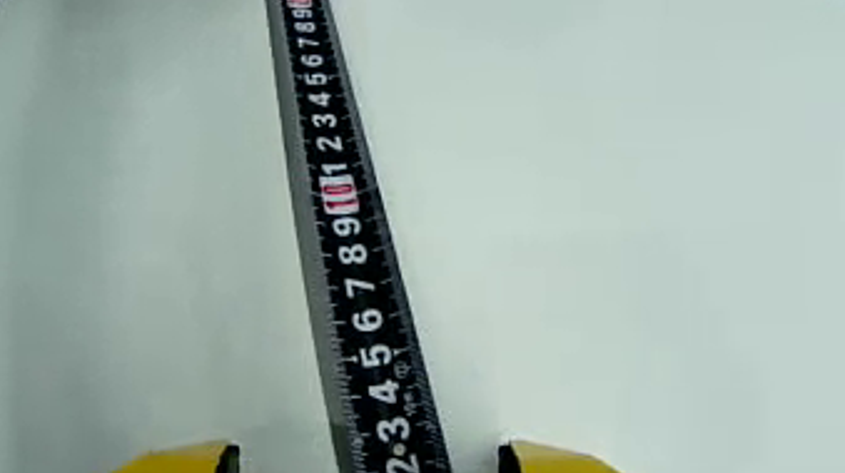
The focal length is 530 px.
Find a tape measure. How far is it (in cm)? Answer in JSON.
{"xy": [372, 367], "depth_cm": 13.1}
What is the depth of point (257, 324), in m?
0.151
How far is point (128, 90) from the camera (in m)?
0.201
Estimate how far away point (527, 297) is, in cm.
15.0
